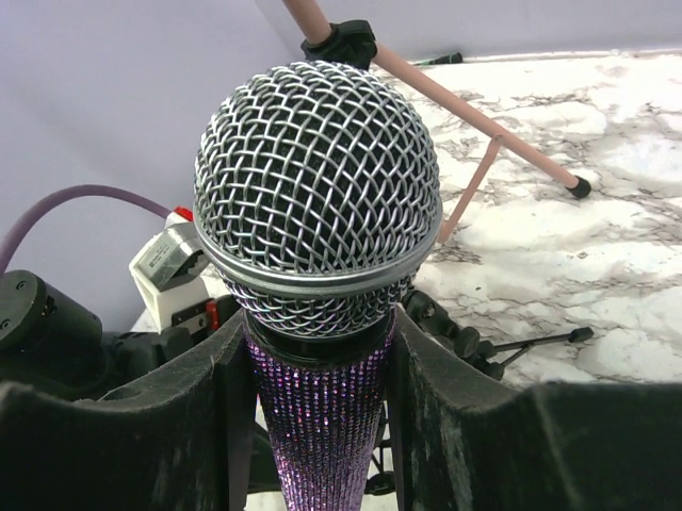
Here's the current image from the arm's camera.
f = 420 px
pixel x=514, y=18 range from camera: 0.584 meters
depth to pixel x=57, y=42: 0.623 meters
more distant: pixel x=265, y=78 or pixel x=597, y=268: Pixel x=597, y=268
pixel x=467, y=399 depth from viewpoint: 0.065 meters
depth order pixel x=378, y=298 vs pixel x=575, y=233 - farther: Pixel x=575, y=233
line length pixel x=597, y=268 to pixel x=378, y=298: 0.408 meters
